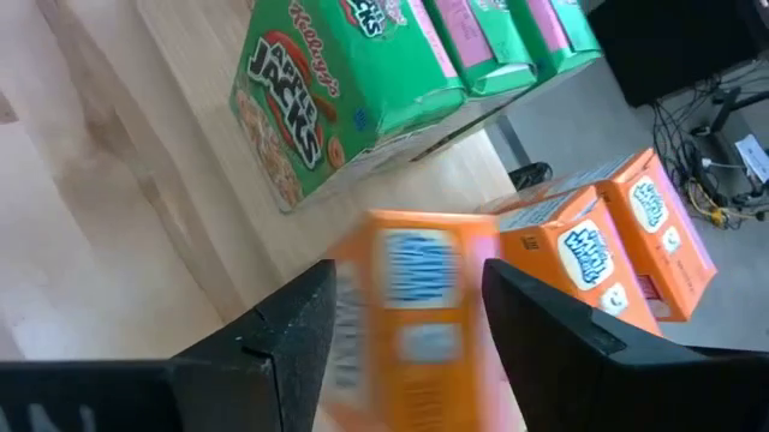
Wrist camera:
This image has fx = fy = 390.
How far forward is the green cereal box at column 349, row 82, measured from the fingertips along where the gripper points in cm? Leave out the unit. 3
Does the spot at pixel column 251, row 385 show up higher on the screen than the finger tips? No.
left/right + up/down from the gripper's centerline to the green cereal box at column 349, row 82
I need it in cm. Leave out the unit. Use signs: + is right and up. (-2, +5)
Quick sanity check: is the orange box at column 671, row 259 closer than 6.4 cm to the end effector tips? No.
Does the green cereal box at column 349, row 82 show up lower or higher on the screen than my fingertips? Higher.
